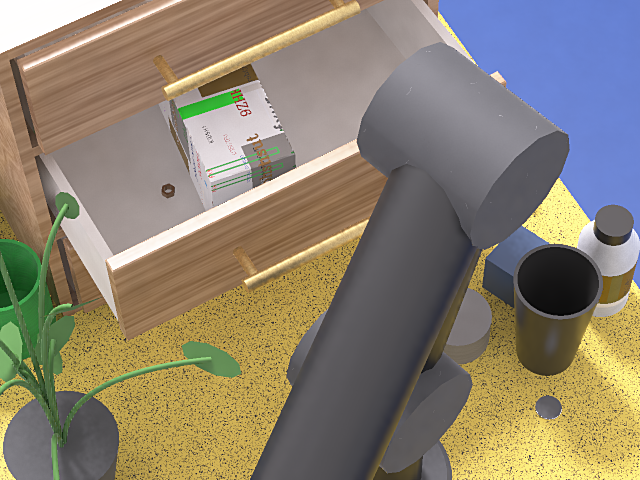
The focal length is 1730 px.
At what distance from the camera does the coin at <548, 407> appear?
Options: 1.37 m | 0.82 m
1.37 m
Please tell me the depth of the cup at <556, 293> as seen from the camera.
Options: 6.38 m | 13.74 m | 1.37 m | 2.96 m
1.37 m
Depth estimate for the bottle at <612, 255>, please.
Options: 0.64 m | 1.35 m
1.35 m
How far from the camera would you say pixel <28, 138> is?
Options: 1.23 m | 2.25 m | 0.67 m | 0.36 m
1.23 m
